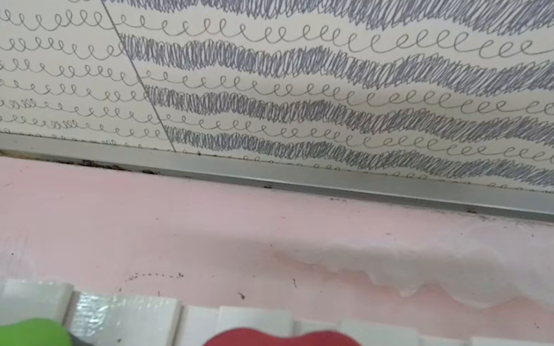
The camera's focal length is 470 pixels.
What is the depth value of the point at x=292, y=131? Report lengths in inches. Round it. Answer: 18 in
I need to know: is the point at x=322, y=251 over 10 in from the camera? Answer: yes
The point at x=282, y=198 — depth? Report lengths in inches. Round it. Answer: 18 in
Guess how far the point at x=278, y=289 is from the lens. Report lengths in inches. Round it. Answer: 16 in
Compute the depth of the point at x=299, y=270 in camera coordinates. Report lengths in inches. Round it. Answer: 17 in
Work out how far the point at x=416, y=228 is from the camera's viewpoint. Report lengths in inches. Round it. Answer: 17 in
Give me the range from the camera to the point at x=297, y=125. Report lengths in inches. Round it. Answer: 17 in
